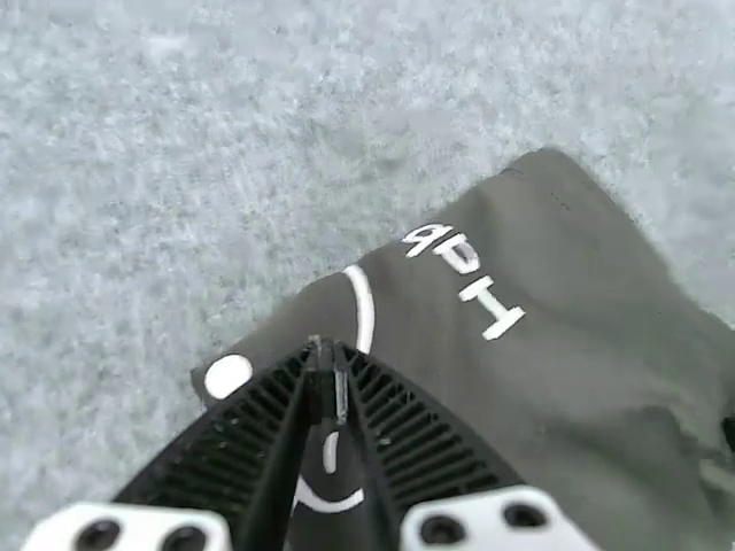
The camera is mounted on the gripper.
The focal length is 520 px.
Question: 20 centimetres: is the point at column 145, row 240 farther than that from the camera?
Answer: no

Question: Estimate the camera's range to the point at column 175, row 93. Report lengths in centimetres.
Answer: 18.8 centimetres

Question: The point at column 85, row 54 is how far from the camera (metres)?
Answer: 0.184 metres

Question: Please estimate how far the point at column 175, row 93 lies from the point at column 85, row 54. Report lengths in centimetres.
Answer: 3.3 centimetres

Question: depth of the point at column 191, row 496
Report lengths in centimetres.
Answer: 8.3 centimetres

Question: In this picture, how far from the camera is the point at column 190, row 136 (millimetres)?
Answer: 182 millimetres

